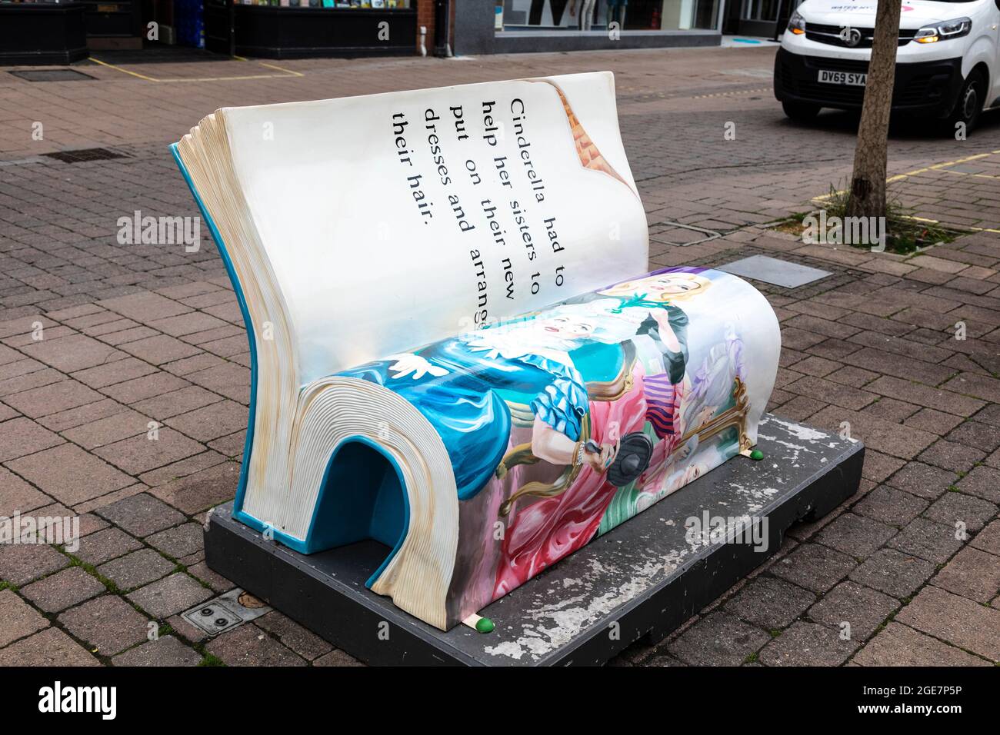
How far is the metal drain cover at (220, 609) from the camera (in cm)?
312.7
